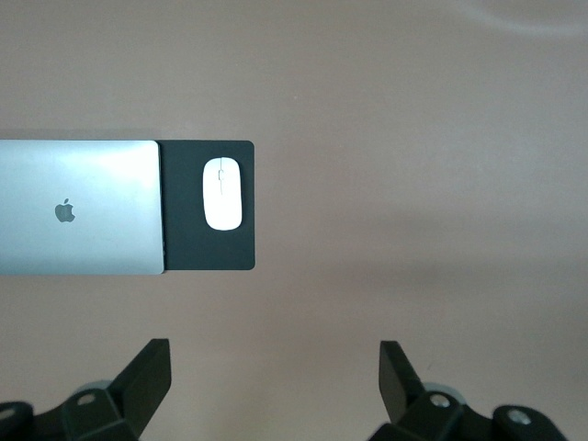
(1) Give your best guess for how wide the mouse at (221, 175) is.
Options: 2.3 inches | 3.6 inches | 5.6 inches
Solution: 2.3 inches
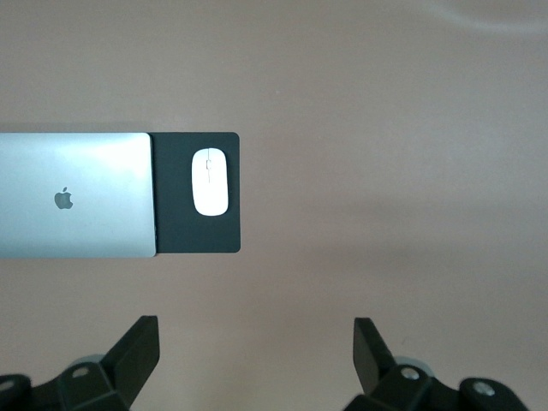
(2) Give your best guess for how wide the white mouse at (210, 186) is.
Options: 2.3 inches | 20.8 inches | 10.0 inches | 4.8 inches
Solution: 2.3 inches
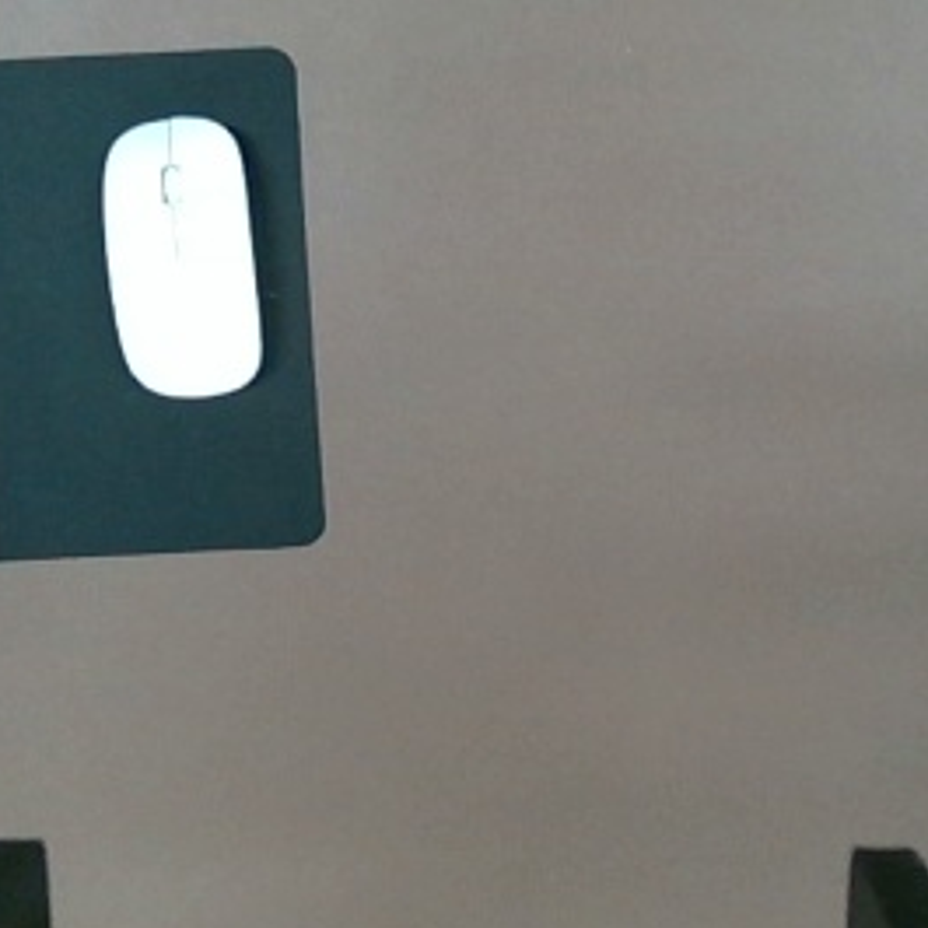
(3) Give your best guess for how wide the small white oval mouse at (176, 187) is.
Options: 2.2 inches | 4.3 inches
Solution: 2.2 inches
